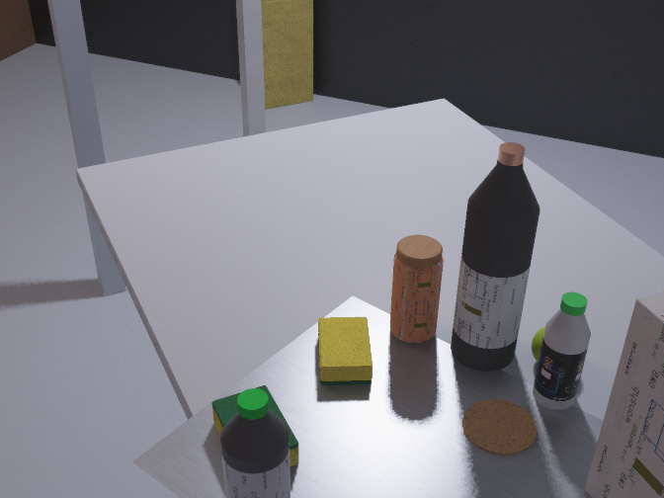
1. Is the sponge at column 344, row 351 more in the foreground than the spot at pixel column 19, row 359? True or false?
True.
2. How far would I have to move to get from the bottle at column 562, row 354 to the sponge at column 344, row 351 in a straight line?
27.9 centimetres.
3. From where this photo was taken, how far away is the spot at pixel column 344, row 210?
144.4 centimetres.
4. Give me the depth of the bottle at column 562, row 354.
100.1 centimetres.
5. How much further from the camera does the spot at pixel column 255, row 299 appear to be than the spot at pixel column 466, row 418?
20.2 centimetres.
